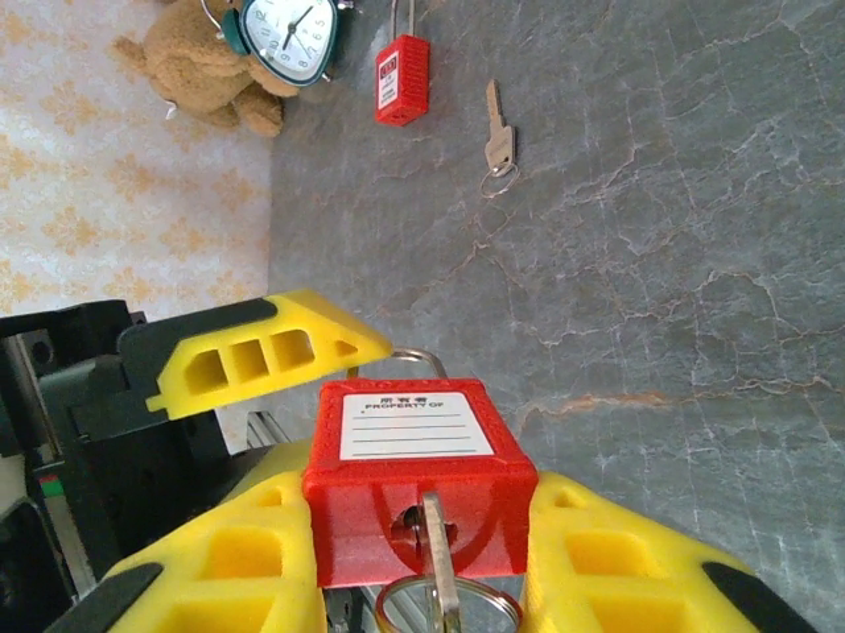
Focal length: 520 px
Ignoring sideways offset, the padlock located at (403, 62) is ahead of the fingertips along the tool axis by 28.6 centimetres.
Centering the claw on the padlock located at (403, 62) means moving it 1.6 centimetres to the left and 7.2 centimetres up.
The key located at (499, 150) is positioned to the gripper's right.
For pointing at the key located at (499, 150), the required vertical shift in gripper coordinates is up.
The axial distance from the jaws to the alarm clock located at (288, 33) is 42.2 centimetres.
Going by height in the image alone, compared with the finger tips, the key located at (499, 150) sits higher.
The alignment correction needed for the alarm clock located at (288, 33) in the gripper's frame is 11.8 centimetres to the left and 9.5 centimetres up.
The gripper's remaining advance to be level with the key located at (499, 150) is 20.7 centimetres.
